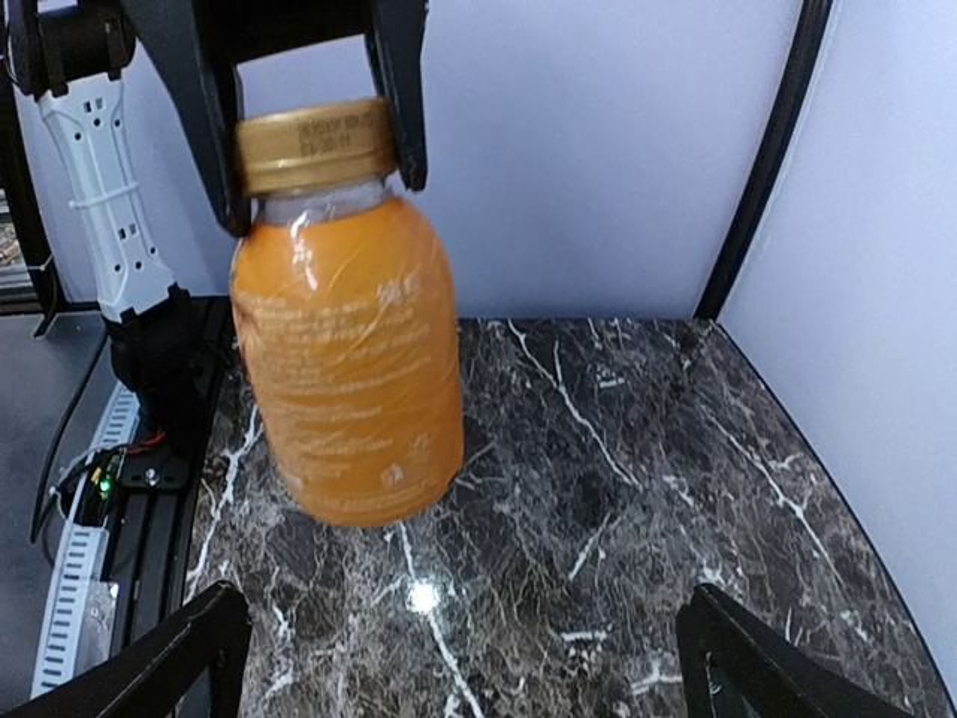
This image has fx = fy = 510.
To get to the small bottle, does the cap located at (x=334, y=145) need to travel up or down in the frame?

down

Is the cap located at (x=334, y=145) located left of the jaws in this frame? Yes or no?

yes

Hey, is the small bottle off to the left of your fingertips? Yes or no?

yes

